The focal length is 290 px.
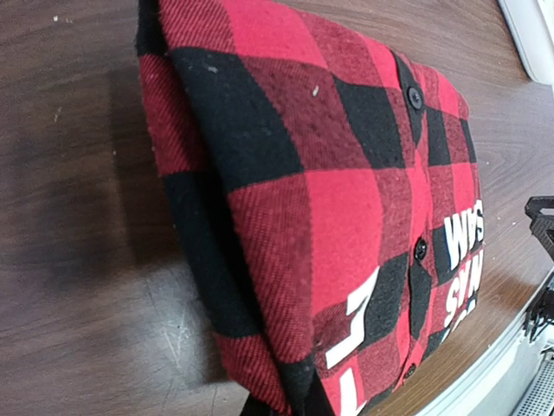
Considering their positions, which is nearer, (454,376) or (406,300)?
(406,300)

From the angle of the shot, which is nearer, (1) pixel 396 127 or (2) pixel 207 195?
(2) pixel 207 195

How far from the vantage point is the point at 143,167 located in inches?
5.28

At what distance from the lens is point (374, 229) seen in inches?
3.95

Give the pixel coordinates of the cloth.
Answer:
(330, 199)

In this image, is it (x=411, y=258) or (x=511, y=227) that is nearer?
(x=411, y=258)

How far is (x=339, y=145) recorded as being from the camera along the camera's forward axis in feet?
0.289

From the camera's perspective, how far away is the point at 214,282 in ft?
0.211

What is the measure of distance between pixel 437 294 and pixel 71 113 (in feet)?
0.782

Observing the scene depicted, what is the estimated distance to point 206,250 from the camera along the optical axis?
0.063 m

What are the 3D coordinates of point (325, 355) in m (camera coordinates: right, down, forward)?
(0.015, 0.049, 0.093)

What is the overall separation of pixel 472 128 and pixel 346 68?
0.763ft

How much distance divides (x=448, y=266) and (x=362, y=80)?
13.9 centimetres

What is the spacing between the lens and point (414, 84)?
0.453ft

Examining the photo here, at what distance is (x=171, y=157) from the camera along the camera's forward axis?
60 mm

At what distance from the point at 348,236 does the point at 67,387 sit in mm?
181

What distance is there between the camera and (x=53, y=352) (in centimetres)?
11.7

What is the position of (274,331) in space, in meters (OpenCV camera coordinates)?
(-0.002, 0.027, 0.066)
